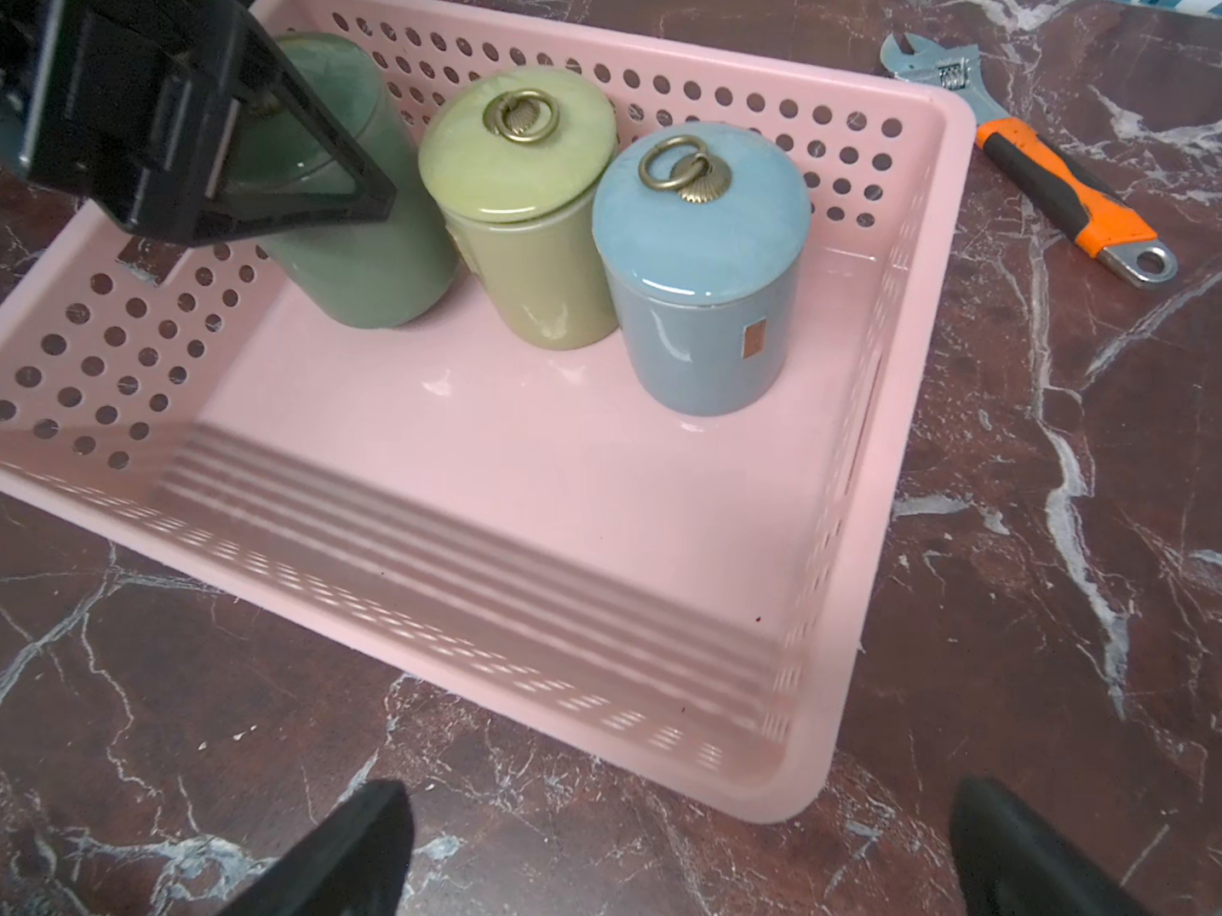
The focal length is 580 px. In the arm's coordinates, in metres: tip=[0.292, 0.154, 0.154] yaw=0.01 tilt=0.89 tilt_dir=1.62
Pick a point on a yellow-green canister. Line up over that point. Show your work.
Yellow-green canister: pixel (519, 208)
Where the gripper would land: (691, 790)
Gap right in the picture ≈ -0.063 m
Gap up in the picture ≈ 0.183 m
Picture right, in the arm's axes = (cos(yaw), sin(yaw)) = (cos(0.01), sin(0.01)) = (1.000, 0.010)
Picture up, in the arm's axes = (-sin(yaw), cos(yaw)) = (-0.010, 1.000)
Move = gap right × picture right + gap up × picture up = -0.063 × (1.000, 0.010) + 0.183 × (-0.010, 1.000) = (-0.065, 0.182) m
Target = tip + move = (0.292, 0.154) + (-0.065, 0.182) = (0.227, 0.336) m
Length of the move = √((-0.065)² + 0.182²) = 0.193 m
Already lined up (within 0.02 m)? 0.193 ≥ 0.02, so no
